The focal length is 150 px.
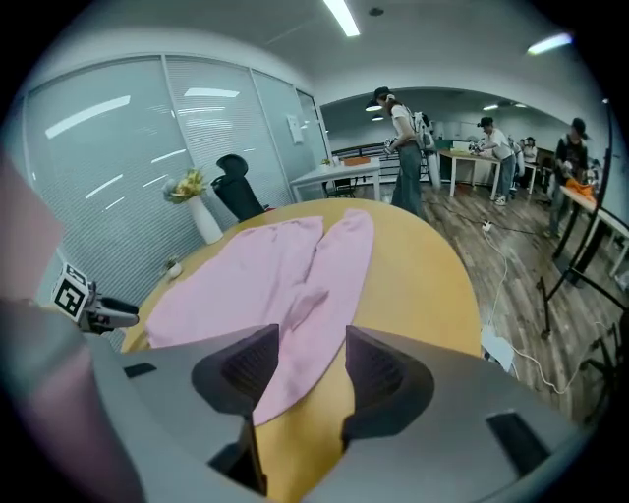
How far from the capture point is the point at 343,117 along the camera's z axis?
2.877 m

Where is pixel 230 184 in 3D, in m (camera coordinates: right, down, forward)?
(-0.508, -0.440, 0.815)

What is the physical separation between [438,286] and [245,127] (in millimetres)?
1912

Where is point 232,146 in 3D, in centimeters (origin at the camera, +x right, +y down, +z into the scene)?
(-73.9, -100.7, 111.5)

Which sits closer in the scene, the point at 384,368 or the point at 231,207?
the point at 384,368

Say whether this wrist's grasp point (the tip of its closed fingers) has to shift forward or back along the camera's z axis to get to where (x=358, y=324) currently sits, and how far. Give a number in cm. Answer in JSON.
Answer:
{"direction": "forward", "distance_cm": 7.2}

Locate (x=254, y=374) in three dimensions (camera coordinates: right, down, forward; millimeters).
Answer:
(-37, 78, 76)

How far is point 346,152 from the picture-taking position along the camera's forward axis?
3199mm

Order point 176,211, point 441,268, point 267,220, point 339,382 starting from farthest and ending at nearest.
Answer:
point 176,211, point 267,220, point 441,268, point 339,382

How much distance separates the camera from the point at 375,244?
0.999 ft

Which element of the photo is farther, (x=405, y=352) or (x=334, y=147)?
(x=334, y=147)

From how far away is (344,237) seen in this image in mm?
336

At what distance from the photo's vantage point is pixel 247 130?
47.83 inches

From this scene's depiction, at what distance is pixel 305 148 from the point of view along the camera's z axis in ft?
7.257

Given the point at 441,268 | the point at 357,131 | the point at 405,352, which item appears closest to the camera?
the point at 405,352

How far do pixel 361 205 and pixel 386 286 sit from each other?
372 millimetres

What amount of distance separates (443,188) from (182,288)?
155.47 inches

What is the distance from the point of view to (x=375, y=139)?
306.0 cm

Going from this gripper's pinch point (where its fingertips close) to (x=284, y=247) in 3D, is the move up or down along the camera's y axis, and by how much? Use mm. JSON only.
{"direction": "up", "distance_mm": 71}

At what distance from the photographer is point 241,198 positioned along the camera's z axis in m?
0.882

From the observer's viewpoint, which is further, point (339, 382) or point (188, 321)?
point (188, 321)

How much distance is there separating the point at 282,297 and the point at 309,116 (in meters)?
3.412

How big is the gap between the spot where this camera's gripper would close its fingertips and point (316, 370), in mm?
90

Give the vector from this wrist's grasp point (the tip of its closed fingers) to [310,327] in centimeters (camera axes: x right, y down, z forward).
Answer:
(0.5, 4.7, 8.3)

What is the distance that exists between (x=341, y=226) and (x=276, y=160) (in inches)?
69.59

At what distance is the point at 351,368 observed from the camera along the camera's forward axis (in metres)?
0.096

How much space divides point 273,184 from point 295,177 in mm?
503
